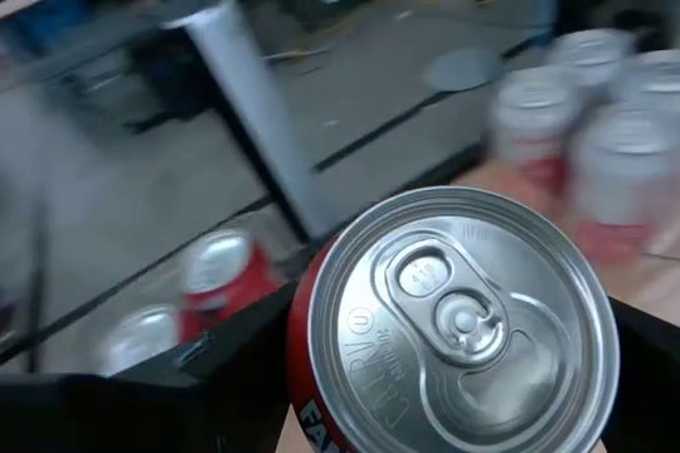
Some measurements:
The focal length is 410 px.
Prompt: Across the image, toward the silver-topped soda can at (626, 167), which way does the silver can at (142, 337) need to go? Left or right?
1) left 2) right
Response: 2)

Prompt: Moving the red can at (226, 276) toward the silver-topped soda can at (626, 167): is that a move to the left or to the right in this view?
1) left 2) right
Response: 2)

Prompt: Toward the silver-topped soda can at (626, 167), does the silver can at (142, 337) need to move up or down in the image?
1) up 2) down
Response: 1)

